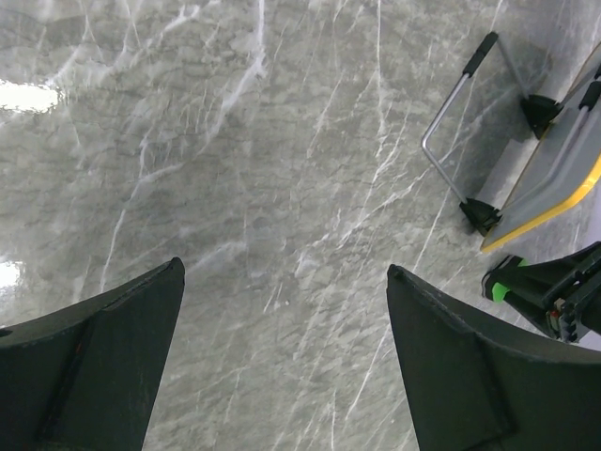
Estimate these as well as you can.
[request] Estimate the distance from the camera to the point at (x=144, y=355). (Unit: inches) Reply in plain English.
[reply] The point at (x=144, y=355) appears at a camera distance of 4 inches.
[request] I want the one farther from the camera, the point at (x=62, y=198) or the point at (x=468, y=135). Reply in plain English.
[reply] Of the point at (x=62, y=198) and the point at (x=468, y=135), the more distant from the viewpoint is the point at (x=468, y=135).
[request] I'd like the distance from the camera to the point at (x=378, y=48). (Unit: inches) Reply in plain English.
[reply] Along the camera's viewing axis, the point at (x=378, y=48) is 12 inches out.
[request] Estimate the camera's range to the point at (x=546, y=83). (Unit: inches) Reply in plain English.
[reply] Along the camera's viewing axis, the point at (x=546, y=83) is 18 inches out.
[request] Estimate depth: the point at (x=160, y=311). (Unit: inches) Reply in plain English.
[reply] From where the picture was taken, the point at (x=160, y=311) is about 5 inches away.
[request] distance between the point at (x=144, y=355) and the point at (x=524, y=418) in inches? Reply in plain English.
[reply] Going straight from the point at (x=144, y=355) to the point at (x=524, y=418) covers 4 inches.
